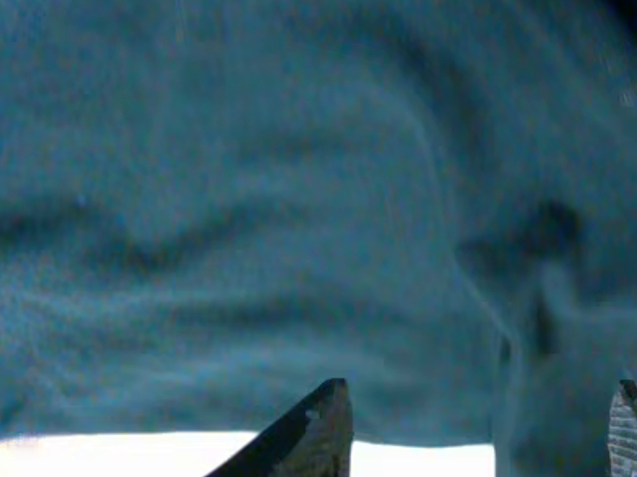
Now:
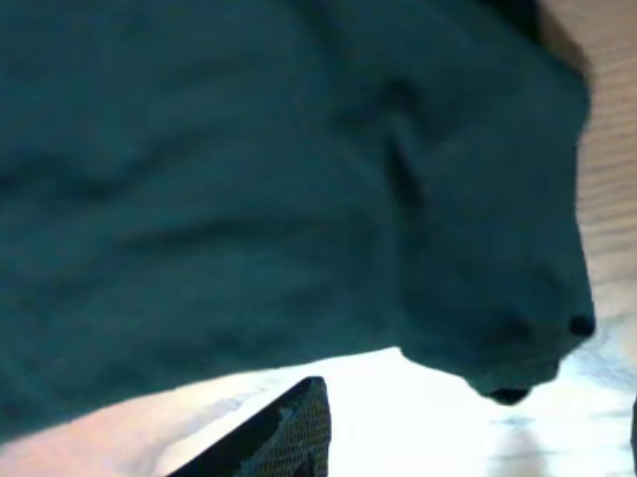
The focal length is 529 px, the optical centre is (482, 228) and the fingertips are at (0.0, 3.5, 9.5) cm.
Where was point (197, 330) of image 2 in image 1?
[263, 392]
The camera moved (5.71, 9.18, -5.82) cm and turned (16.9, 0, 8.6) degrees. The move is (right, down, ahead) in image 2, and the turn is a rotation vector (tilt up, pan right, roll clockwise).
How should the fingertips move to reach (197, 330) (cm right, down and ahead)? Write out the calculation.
In image 1: (263, 392)
Lens distortion: small
Without the rotation = (263, 392) rotated by (-16.9, 0, -8.6) degrees = (271, 625)
Disparity in y = 625 - 330 = 295 px
Pixels from centre = 625 - 228 = 397 px
Depth = (focal length * move down - pixels from centre * move ahead) / disparity = (529 * 9.18 - 397 * (-5.82)) / 295 = (4856.22 - (-2310.54)) / 295 = 7166.76 / 295 = 24.3 cm
Right of the camera = (x - centre x) * depth / focal length = (197 - 482) * 24.3 / 529 = -13.1 cm
Down from the camera = (y - centre y) * depth / focal length = (330 - 228) * 24.3 / 529 = 4.7 cm
From the fingertips = (right, down, depth) - fingertips = (-13.1, 4.7, 24.3) - (0.0, 3.5, 9.5) = (-13.1, 1.2, 14.8) cm
Between the fingers? no
